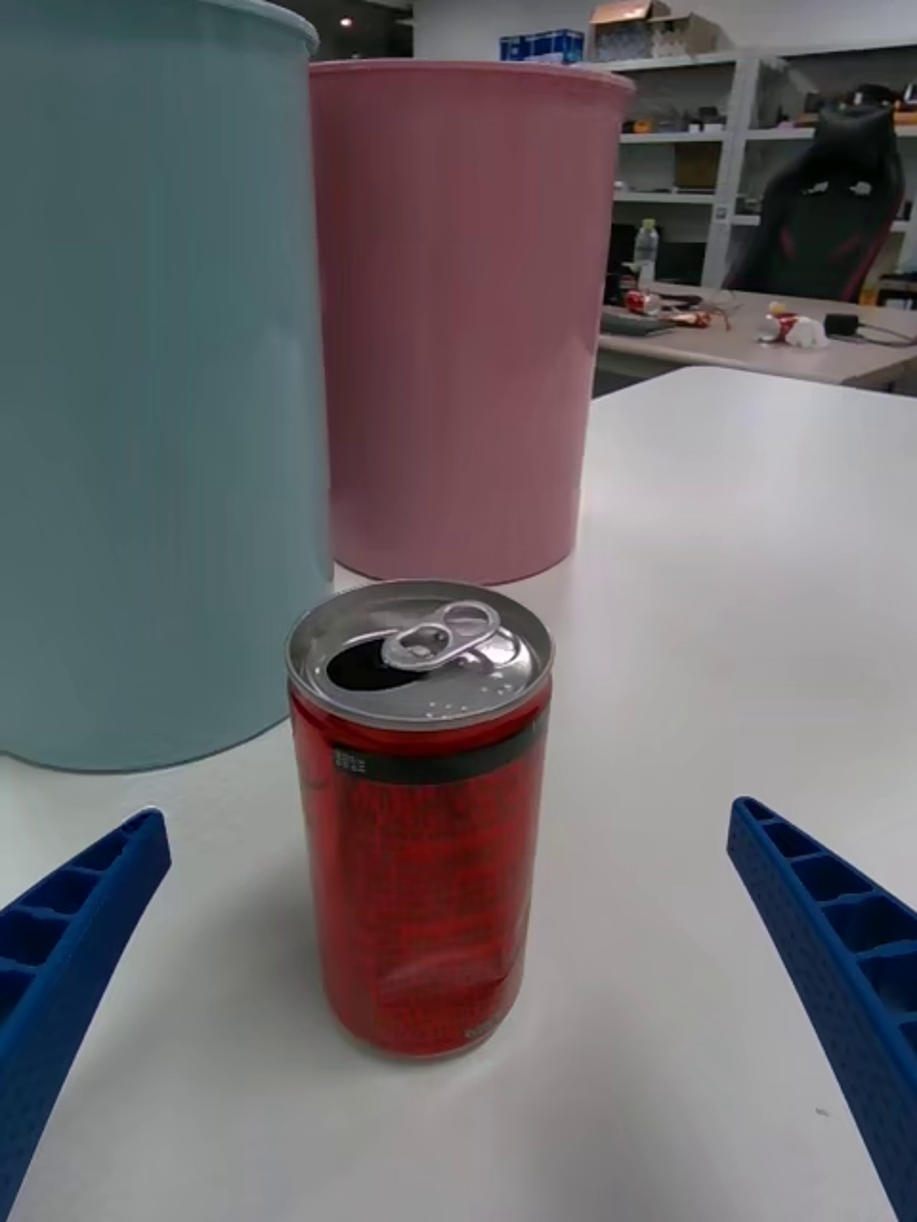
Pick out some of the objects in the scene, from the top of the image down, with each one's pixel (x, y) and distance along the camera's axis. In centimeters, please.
- cardboard box: [621, 29], 616.2 cm
- blue box: [564, 46], 648.0 cm
- metal shelf: [780, 52], 575.2 cm
- metal shelf: [721, 58], 583.7 cm
- metal shelf: [786, 134], 568.3 cm
- metal shelf: [663, 138], 623.5 cm
- cardboard box: [696, 165], 628.2 cm
- metal shelf: [644, 197], 651.4 cm
- pink plastic bin: [465, 209], 29.4 cm
- black gaming chair: [826, 218], 264.8 cm
- clear plastic bottle: [644, 262], 224.8 cm
- red soda can: [639, 302], 190.1 cm
- teal plastic bin: [163, 442], 21.3 cm
- red soda can: [421, 707], 13.0 cm

